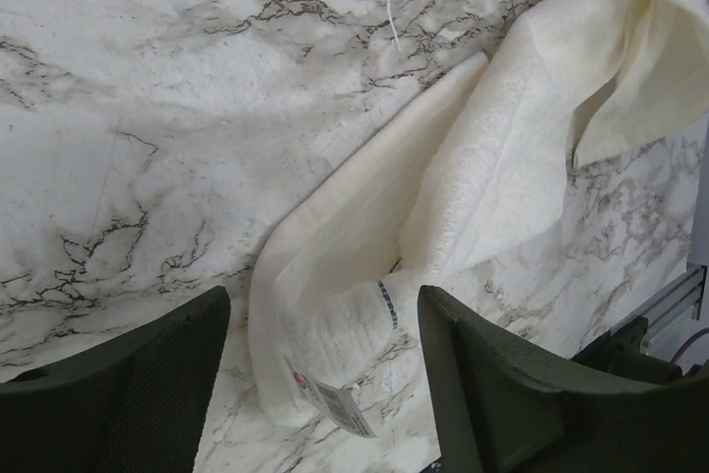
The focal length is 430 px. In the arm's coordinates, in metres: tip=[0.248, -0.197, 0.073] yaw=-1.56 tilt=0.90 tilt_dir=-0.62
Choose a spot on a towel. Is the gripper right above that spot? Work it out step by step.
Towel: at (605, 74)
Going straight down, the gripper lands at: (245, 261)
Offset right in the picture: about 0.280 m
Offset up in the picture: about 0.110 m
Picture right, in the arm's axes = (cos(yaw), sin(yaw)) = (cos(-1.56), sin(-1.56)) = (0.011, -1.000)
Picture up, in the arm's axes = (-sin(yaw), cos(yaw)) = (1.000, 0.011)
Move = offset right * picture right + offset up * picture up = 0.280 * (0.011, -1.000) + 0.110 * (1.000, 0.011) = (0.113, -0.279) m
Target = tip + move = (0.248, -0.197) + (0.113, -0.279) = (0.361, -0.476) m
Distance to move = sqrt(0.113^2 + (-0.279)^2) = 0.301 m
Lined up (within 0.02 m)? 0.301 >= 0.02, so no
